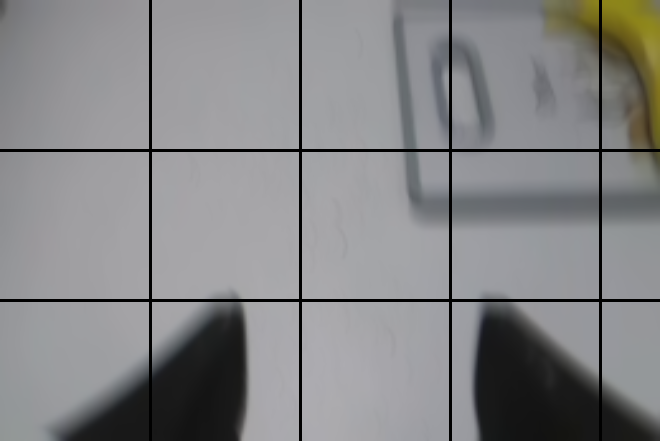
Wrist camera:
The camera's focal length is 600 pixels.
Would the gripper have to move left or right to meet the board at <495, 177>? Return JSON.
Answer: {"value": "right"}
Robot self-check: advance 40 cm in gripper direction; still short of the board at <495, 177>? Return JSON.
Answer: {"value": false}
